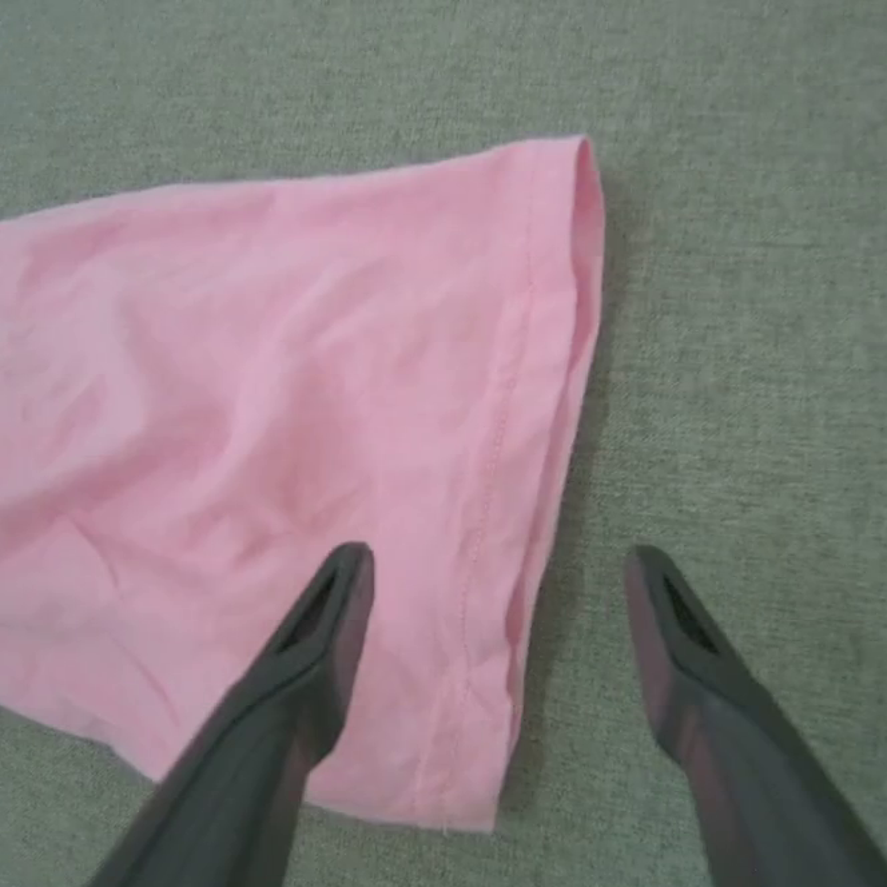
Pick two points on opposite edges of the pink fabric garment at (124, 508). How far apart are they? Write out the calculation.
Physical size: about 15.8 cm
Endpoints: (124, 195), (124, 758)
Size in pixels = 758 - 195 = 563 px
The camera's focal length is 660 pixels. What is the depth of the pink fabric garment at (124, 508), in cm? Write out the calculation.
Distance from the camera = focal length * physical size / size in pixels = 660 * 15.8 / 563 = 18.5 cm
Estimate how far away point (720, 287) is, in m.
0.161
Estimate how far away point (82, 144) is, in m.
0.231
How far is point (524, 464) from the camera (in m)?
0.148
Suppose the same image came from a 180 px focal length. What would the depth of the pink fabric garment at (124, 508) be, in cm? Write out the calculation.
Distance from the camera = focal length * physical size / size in pixels = 180 * 15.8 / 563 = 5.1 cm
